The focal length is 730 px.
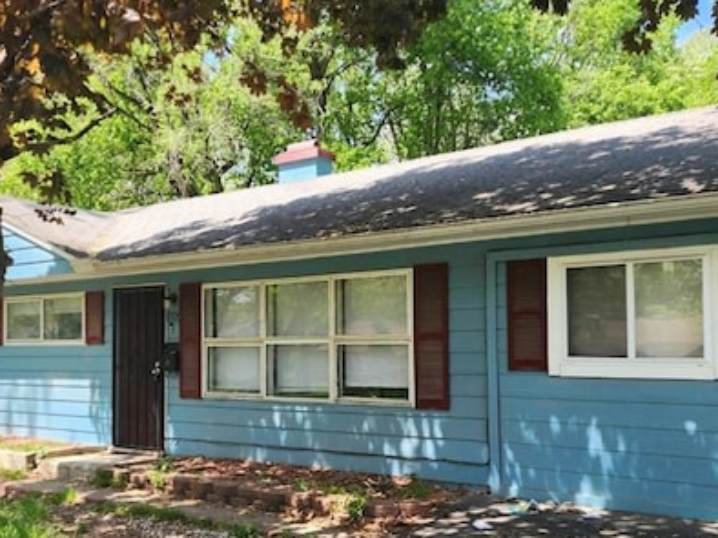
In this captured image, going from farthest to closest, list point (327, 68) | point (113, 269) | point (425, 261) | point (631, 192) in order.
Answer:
point (327, 68) > point (113, 269) > point (425, 261) > point (631, 192)

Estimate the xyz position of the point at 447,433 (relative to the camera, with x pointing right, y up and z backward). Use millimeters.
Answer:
(844, -1569, -6846)

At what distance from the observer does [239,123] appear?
19525mm

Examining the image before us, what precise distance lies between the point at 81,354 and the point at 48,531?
4.70m

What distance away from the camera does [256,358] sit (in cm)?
835

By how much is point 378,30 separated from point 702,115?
401 cm

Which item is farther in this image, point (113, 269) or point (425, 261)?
point (113, 269)

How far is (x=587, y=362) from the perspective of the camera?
6.08 meters

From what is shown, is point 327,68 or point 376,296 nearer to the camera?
point 376,296

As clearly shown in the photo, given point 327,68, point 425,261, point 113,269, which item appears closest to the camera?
point 425,261

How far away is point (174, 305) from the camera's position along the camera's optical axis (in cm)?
905

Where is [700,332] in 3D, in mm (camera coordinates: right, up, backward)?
(2649, -500, -5635)

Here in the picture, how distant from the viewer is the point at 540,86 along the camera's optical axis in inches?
786

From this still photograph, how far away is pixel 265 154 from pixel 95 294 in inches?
465

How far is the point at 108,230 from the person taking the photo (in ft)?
38.1

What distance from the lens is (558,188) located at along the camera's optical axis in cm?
660

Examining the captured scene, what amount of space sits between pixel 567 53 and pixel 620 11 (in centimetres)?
195

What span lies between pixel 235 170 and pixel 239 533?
54.0 ft

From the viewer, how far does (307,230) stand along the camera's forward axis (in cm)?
768

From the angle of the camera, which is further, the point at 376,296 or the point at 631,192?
the point at 376,296

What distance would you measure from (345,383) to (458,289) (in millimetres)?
1657

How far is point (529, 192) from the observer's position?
6.78 m

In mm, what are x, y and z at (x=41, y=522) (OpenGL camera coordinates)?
(-2728, -2173, -6066)
